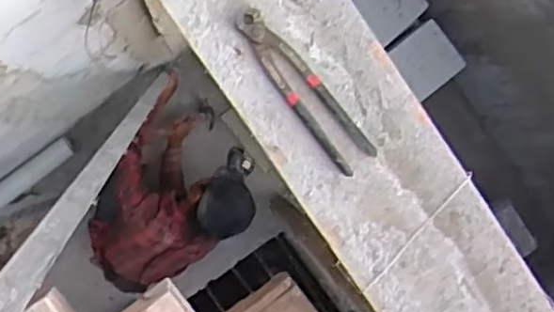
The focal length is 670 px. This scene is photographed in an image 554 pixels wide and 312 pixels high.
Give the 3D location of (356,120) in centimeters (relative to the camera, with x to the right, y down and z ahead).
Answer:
(9.3, -4.1, 77.8)

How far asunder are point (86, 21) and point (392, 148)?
1.898 ft

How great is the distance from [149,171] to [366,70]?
185.6 centimetres

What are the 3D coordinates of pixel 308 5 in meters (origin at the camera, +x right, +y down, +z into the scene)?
(0.035, -0.172, 0.756)

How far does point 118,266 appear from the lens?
91.18 inches

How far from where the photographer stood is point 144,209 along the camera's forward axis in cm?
208.3

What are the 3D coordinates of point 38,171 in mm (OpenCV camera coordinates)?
(-879, 57, 2422)

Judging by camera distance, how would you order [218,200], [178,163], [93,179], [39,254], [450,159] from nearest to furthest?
[39,254] < [450,159] < [93,179] < [218,200] < [178,163]

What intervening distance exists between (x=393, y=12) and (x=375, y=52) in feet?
4.847

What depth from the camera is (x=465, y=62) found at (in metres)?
2.198

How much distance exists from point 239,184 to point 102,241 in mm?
676

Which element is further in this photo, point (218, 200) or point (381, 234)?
point (218, 200)

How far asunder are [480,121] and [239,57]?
5.760 ft

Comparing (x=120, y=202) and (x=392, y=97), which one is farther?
(x=120, y=202)

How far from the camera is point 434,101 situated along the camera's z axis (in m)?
2.348

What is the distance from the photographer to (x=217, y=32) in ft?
2.457

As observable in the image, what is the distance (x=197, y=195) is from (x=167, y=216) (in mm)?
164

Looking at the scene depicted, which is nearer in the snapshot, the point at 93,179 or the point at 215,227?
the point at 93,179

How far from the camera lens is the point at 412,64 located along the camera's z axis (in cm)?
231.3

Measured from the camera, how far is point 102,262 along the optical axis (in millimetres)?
2469

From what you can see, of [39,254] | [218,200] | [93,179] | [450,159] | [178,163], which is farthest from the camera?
[178,163]

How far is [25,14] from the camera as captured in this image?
0.858m

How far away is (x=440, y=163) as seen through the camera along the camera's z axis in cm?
78.4
